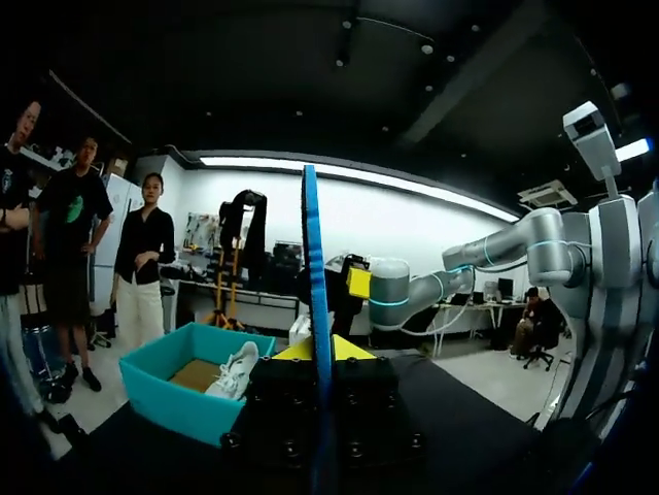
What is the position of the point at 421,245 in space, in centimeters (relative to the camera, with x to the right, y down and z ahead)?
(155.2, -11.1, 336.7)

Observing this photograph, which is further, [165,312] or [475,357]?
[475,357]

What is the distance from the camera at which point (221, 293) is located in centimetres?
284.6

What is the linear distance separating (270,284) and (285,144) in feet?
6.576

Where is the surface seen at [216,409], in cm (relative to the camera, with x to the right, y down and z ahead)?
(-18.6, 26.3, 25.8)

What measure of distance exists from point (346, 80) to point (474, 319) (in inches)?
175.18

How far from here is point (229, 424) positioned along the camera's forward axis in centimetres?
25.9

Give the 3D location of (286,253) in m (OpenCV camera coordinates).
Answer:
(-0.517, 0.006, 2.719)

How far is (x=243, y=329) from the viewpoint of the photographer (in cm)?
211.6

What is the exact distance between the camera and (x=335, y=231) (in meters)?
3.241

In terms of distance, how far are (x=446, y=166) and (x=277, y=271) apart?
10.588 feet

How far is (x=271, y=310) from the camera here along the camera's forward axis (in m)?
3.023

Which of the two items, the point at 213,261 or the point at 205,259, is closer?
the point at 213,261

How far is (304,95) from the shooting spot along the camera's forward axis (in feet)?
7.591

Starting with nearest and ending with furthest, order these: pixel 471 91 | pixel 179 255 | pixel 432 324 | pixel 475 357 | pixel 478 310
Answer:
pixel 471 91, pixel 475 357, pixel 179 255, pixel 432 324, pixel 478 310

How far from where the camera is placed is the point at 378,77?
1846 millimetres

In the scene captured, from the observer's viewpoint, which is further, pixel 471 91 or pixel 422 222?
pixel 422 222

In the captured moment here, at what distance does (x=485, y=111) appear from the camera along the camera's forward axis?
182.1 centimetres

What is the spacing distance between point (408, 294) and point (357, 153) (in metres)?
3.009

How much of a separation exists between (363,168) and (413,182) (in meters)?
0.813

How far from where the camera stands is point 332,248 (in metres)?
3.214

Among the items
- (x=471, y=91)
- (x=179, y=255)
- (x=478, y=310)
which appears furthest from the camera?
(x=478, y=310)

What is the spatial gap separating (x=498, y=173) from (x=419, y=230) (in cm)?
233.0
